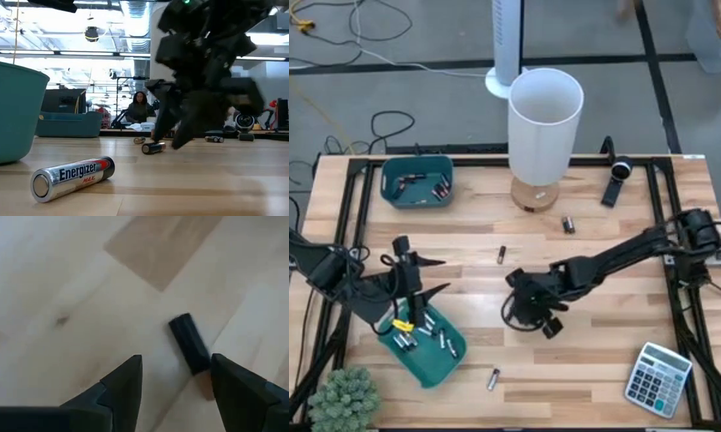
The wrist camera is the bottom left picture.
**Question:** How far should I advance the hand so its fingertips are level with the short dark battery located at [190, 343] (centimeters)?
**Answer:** 1.4 cm.

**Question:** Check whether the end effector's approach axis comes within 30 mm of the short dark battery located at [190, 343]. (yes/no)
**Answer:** Yes.

